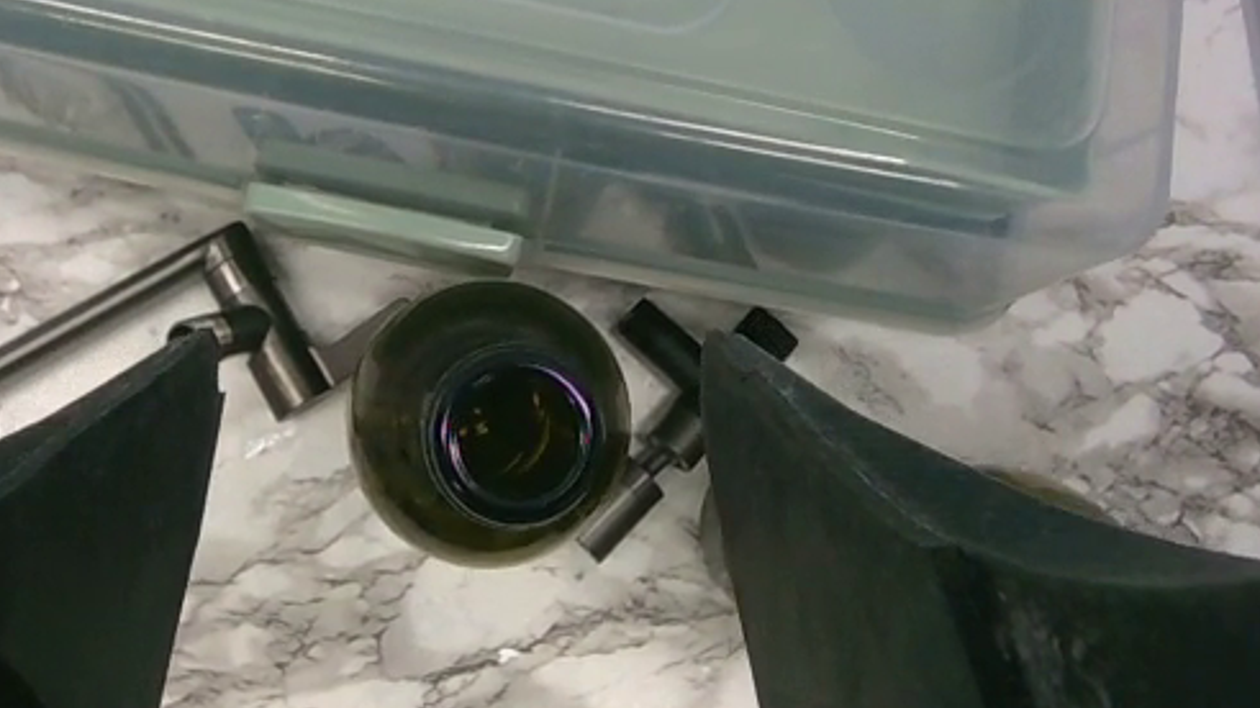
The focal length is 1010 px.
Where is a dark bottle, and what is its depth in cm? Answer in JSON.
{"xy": [491, 404], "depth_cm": 15.5}
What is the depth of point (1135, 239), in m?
0.253
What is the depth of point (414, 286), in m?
0.446
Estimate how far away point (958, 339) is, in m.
0.455
